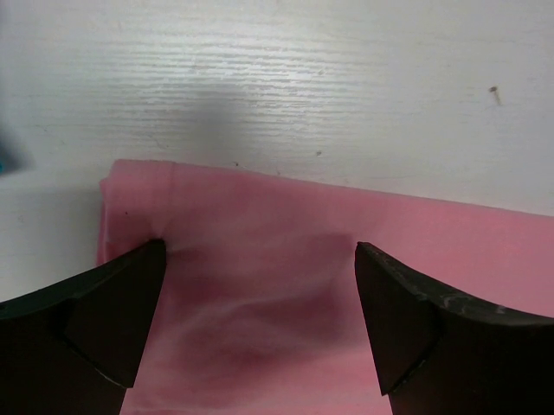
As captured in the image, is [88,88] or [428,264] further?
[428,264]

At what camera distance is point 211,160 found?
5.73 inches

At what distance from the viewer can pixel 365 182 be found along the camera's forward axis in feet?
0.523

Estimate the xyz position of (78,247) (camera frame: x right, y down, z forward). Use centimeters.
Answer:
(-8.4, 1.6, 14.7)

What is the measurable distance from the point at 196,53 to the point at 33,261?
0.112m

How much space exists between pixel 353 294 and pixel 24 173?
0.156 m

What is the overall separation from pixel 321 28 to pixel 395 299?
4.28 inches

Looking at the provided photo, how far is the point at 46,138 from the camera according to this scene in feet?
0.437

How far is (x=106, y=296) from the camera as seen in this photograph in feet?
0.326

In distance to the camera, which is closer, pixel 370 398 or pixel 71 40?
pixel 71 40

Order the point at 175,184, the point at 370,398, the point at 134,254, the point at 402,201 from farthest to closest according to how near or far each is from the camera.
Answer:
the point at 370,398 → the point at 402,201 → the point at 175,184 → the point at 134,254

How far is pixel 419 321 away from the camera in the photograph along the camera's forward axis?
0.274 ft

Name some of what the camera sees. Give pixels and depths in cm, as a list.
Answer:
- pink cloth (260, 207): 15.2 cm

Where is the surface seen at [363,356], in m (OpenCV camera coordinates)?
(0.049, 0.077, 0.177)

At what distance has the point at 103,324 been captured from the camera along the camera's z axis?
0.319 feet

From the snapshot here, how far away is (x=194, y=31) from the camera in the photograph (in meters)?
0.131

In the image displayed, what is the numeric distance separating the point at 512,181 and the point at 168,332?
0.187m

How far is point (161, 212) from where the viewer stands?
5.74 inches
